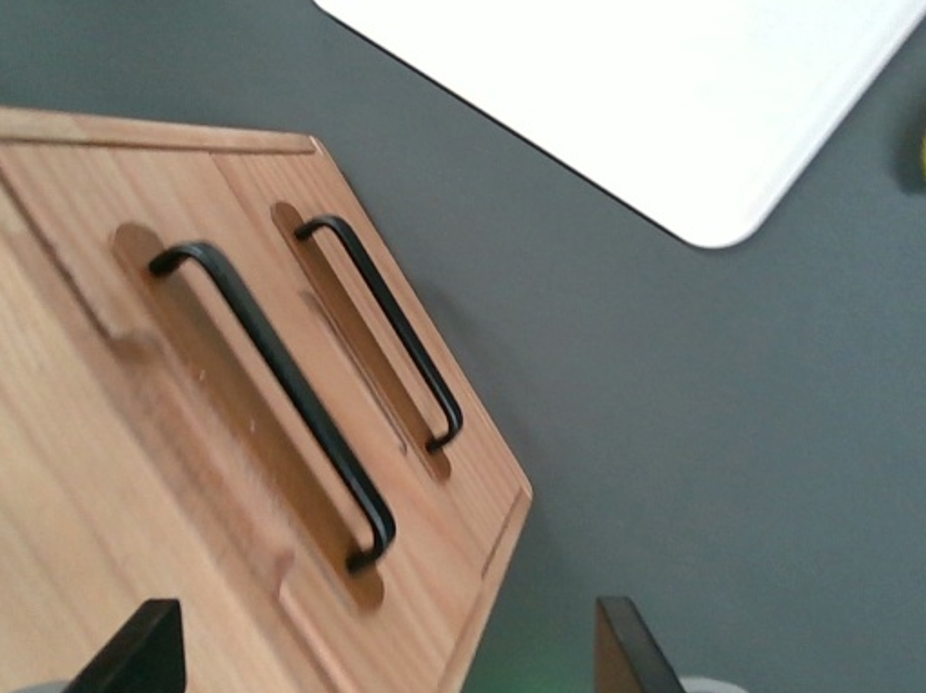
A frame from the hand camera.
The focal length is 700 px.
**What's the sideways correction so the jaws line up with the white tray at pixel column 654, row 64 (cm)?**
right 16.1 centimetres

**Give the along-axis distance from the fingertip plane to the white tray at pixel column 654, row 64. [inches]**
13.5 inches

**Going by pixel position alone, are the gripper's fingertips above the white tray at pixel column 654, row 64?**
no

